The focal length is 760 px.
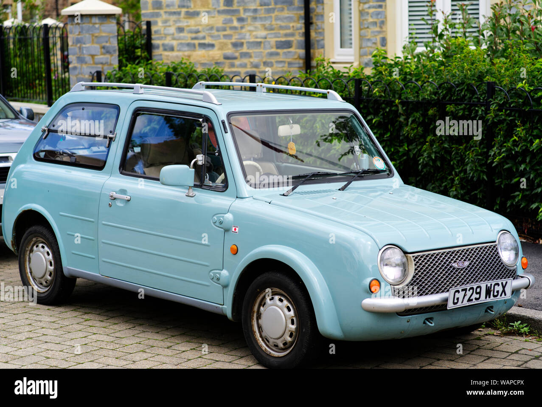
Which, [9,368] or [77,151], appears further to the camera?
[77,151]

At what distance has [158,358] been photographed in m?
5.45

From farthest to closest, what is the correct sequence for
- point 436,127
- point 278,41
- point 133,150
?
point 278,41, point 436,127, point 133,150

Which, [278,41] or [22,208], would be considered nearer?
[22,208]

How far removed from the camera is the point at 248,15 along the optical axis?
1753 centimetres

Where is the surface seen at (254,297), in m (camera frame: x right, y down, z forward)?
(-0.11, 0.64, 5.21)

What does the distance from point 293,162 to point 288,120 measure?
0.37 metres

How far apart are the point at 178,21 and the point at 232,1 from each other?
1.39 m

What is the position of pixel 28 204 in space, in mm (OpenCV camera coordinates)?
(-2179, 6, 6834)

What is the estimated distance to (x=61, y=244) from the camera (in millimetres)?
6554

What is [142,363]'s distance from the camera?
5342 mm

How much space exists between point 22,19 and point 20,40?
58.4ft

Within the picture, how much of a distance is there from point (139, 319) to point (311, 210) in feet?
7.29

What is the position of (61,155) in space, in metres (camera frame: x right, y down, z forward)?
(-1.87, -0.42, 6.78)

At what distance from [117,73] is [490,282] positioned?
1045 centimetres

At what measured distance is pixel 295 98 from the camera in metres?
6.32

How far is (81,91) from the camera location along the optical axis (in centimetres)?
687

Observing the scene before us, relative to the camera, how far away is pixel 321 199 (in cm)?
540

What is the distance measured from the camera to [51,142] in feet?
22.6

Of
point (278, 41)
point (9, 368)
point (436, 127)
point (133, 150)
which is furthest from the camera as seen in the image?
point (278, 41)

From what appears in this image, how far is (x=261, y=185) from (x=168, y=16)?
13.5m

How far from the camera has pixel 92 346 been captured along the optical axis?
226 inches

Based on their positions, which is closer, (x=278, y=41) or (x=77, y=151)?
(x=77, y=151)
